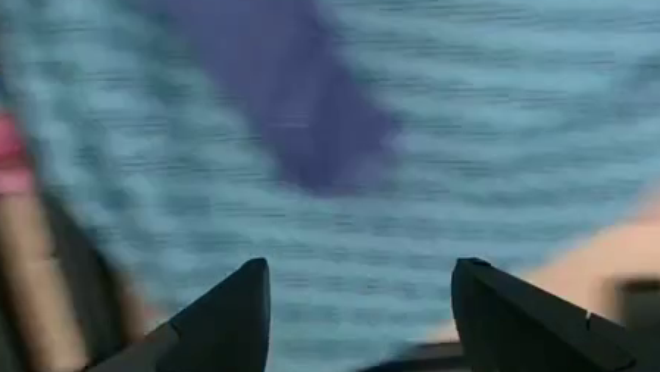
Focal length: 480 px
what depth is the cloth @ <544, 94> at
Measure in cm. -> Somewhere near 18.7 cm.
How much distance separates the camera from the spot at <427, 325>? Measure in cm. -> Somewhere near 21.5 cm.
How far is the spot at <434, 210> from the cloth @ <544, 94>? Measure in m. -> I'd say 0.062 m.
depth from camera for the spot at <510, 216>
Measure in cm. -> 20.0 cm.
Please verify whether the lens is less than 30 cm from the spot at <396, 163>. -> Yes.
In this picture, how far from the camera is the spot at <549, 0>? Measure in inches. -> The spot at <549, 0> sits about 7.0 in away.
